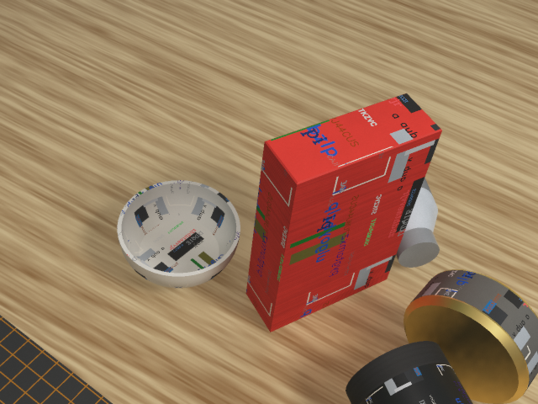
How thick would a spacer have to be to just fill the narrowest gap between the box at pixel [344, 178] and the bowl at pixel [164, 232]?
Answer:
1.5 centimeters
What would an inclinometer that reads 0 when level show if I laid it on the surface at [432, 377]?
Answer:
10°
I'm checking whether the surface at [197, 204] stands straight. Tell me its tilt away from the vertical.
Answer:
24°
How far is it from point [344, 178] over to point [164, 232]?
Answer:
17.9 centimeters
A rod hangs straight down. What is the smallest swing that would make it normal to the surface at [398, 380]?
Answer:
24°
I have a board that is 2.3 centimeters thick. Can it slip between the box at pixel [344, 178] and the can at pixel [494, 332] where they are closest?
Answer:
yes
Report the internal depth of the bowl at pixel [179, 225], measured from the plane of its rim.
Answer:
2.9 centimeters
